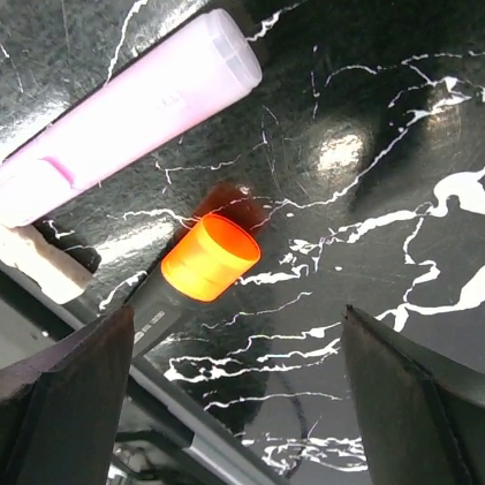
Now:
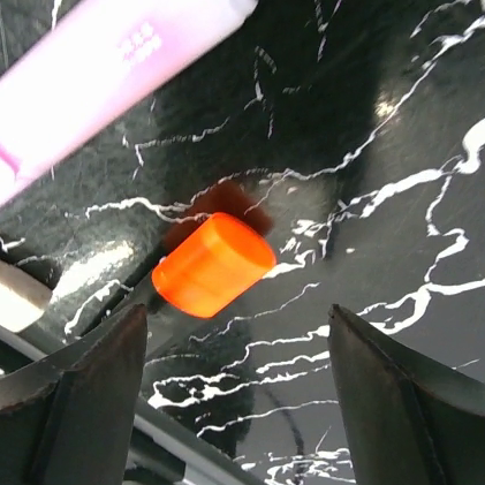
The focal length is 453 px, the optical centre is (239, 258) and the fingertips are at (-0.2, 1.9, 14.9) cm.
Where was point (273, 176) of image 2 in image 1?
[274, 203]
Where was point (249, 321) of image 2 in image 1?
[252, 317]
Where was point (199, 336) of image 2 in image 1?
[210, 325]
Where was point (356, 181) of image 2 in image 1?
[343, 213]
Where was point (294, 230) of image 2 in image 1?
[291, 247]
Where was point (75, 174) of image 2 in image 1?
[117, 186]
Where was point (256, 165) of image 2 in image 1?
[261, 193]
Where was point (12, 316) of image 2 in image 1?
[58, 291]
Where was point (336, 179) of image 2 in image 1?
[327, 210]
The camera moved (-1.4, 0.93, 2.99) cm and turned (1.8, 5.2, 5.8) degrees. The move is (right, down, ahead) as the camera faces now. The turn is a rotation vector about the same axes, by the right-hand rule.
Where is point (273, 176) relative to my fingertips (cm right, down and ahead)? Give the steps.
Match in image 1: (274, 203)
Lens distortion: small
Corrected for the turn = (274, 203) rotated by (-1.8, -5.2, -5.8) degrees = (228, 216)
Parallax in x = 228 − 273 = -45 px
Pixels from centre = 228 − 239 = -11 px
Depth = (focal length × move right − pixels from centre × move ahead) / parallax = (453 × (-1.4) − (-11) × 2.99) / (-45) = (-634.2 − (-32.89)) / (-45) = -601.31 / (-45) = 13.4 cm
Right of the camera = (x − centre x) × depth / focal length = (273 − 239) × 13.4 / 453 = 1.0 cm
Down from the camera = (y − centre y) × depth / focal length = (176 − 258) × 13.4 / 453 = -2.4 cm
Offset = (right, down, depth) − fingertips = (1.0, -2.4, 13.4) − (-0.2, 1.9, 14.9) = (1.2, -4.3, -1.5) cm
Between the fingers? no
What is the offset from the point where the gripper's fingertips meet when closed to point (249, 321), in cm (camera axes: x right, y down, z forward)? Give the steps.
Match in image 1: (252, 317)
Lens distortion: small
Corrected for the turn = (252, 317) rotated by (-1.8, -5.2, -5.8) degrees = (218, 332)
Parallax in x = 218 − 249 = -31 px
Pixels from centre = 218 − 239 = -21 px
Depth = (focal length × move right − pixels from centre × move ahead) / parallax = (453 × (-1.4) − (-21) × 2.99) / (-31) = (-634.2 − (-62.79)) / (-31) = -571.41 / (-31) = 18.4 cm
Right of the camera = (x − centre x) × depth / focal length = (249 − 239) × 18.4 / 453 = 0.4 cm
Down from the camera = (y − centre y) × depth / focal length = (321 − 258) × 18.4 / 453 = 2.6 cm
Offset = (right, down, depth) − fingertips = (0.4, 2.6, 18.4) − (-0.2, 1.9, 14.9) = (0.6, 0.7, 3.5) cm
Between the fingers? no
